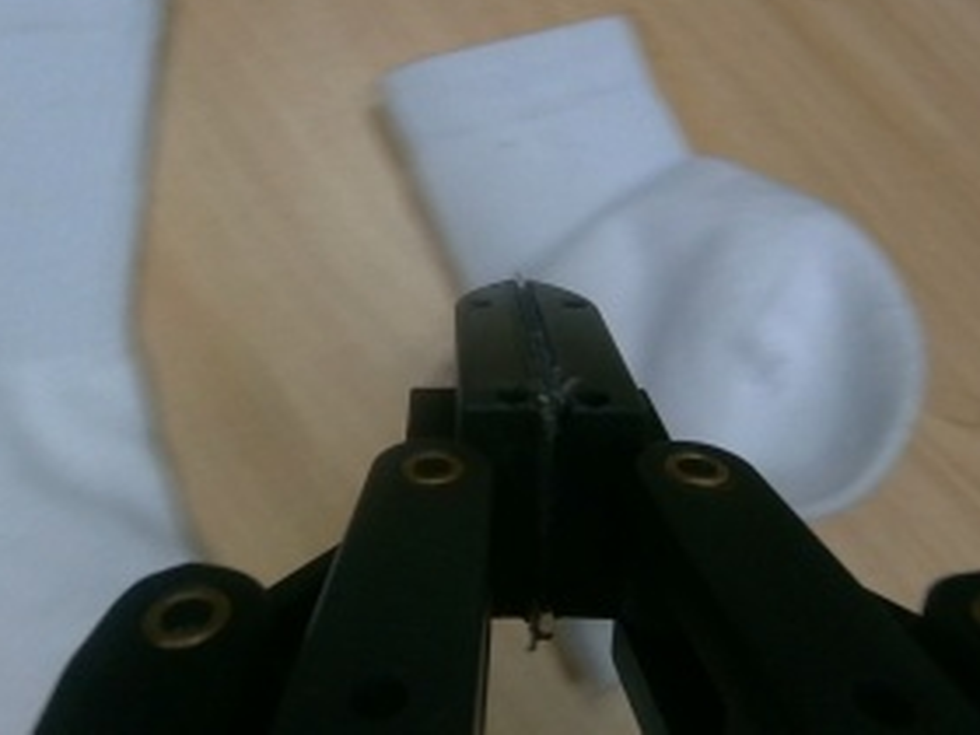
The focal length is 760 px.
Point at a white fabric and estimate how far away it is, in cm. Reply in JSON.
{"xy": [747, 288], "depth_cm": 15.1}
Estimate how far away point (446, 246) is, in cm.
17.4
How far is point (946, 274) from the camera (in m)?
0.20
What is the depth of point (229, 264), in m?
0.17
